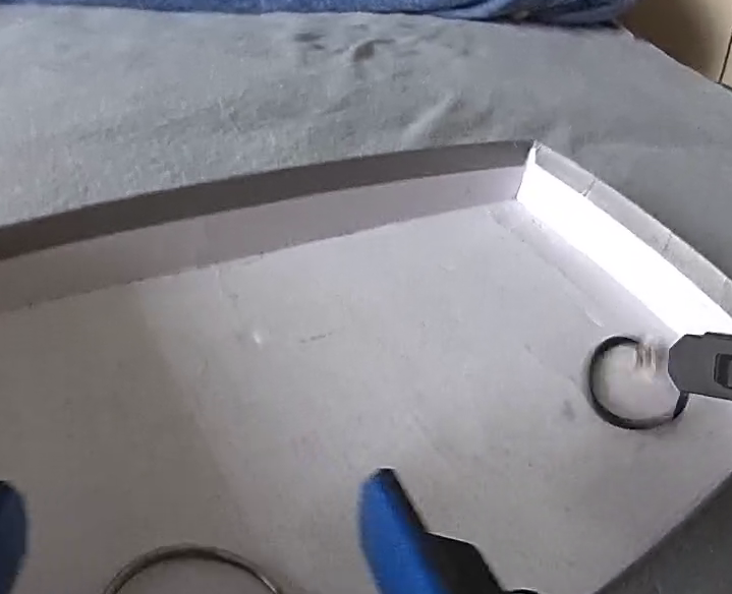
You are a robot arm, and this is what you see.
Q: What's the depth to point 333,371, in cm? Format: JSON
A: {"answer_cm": 21}
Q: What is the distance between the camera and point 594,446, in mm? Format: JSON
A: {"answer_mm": 207}
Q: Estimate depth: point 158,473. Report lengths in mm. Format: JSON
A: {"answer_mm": 167}
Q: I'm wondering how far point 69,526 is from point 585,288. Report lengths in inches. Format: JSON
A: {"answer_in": 9}
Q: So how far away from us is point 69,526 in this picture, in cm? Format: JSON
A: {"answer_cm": 15}
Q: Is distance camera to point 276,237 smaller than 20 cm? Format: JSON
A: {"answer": false}
